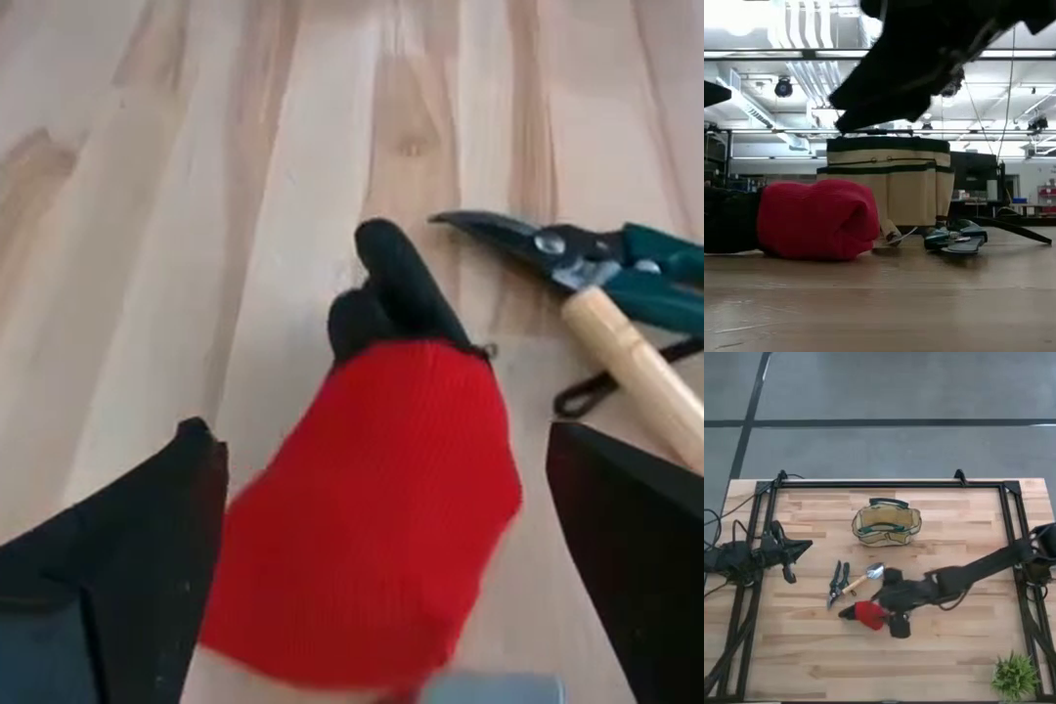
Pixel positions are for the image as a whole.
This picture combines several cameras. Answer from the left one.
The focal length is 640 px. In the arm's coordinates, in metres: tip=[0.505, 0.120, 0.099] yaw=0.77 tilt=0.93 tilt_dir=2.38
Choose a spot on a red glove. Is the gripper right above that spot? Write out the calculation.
Red glove: at (376, 487)
Spot straight below the gripper: (400, 537)
Gap right in the image ≈ -0.005 m
Gap up in the image ≈ 0.012 m
Image right, in the arm's axes = (cos(yaw), sin(yaw)) = (cos(0.77), sin(0.77)) = (0.718, 0.696)
Image up, in the arm's axes = (-sin(yaw), cos(yaw)) = (-0.696, 0.718)
Move = gap right × image right + gap up × image up = -0.005 × (0.718, 0.696) + 0.012 × (-0.696, 0.718) = (-0.012, 0.005) m
New position = tip + move = (0.505, 0.120) + (-0.012, 0.005) = (0.493, 0.125) m
Distance to move = √((-0.012)² + 0.005²) = 0.013 m
Lined up (within 0.02 m)? 0.013 < 0.02, so yes
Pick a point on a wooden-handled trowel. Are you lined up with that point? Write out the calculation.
Wooden-handled trowel: at (668, 391)
Spot straight below the gripper: (400, 537)
Gap right in the image ≈ 0.092 m
Gap up in the image ≈ 0.058 m
Image right, in the arm's axes = (cos(yaw), sin(yaw)) = (cos(0.77), sin(0.77)) = (0.718, 0.696)
Image up, in the arm's axes = (-sin(yaw), cos(yaw)) = (-0.696, 0.718)
Move = gap right × image right + gap up × image up = 0.092 × (0.718, 0.696) + 0.058 × (-0.696, 0.718) = (0.026, 0.106) m
New position = tip + move = (0.505, 0.120) + (0.026, 0.106) = (0.531, 0.226) m
Distance to move = √(0.026² + 0.106²) = 0.109 m
Lined up (within 0.02 m)? 0.109 ≥ 0.02, so no
